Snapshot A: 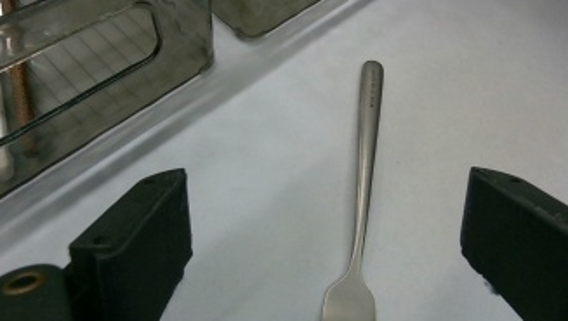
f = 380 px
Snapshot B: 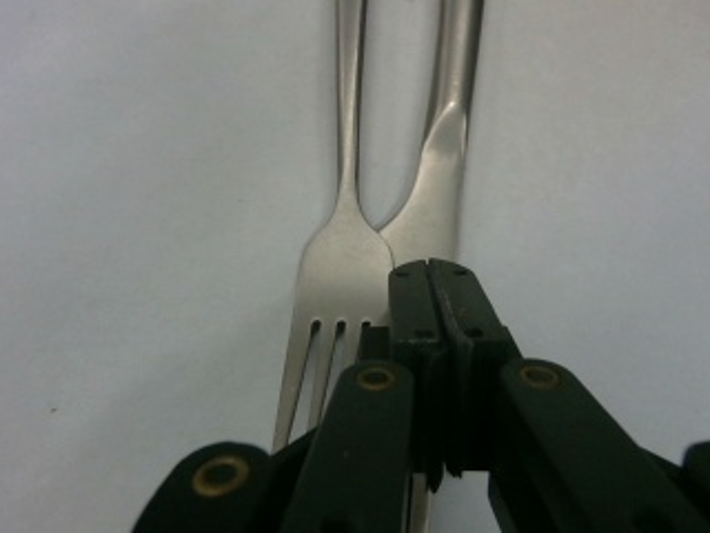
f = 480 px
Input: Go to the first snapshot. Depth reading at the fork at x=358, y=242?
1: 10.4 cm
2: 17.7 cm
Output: 2: 17.7 cm
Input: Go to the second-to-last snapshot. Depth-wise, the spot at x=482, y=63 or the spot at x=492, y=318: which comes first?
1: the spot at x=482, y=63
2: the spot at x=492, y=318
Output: 2: the spot at x=492, y=318
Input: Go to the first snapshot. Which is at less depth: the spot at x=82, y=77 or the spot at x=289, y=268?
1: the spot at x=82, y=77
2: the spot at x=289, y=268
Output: 2: the spot at x=289, y=268
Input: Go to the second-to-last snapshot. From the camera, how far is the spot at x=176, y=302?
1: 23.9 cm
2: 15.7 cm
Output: 2: 15.7 cm
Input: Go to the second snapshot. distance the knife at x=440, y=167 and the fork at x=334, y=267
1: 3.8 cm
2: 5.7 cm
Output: 1: 3.8 cm
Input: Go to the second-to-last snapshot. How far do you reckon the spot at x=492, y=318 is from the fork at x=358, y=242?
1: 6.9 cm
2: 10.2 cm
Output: 1: 6.9 cm
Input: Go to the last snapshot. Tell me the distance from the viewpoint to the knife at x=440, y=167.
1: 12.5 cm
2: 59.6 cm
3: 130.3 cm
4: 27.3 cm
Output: 1: 12.5 cm
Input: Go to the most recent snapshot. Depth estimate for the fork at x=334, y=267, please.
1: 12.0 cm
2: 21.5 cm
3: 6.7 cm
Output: 1: 12.0 cm
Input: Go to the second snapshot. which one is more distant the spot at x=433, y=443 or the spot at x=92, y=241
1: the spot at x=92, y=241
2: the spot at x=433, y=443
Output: 1: the spot at x=92, y=241
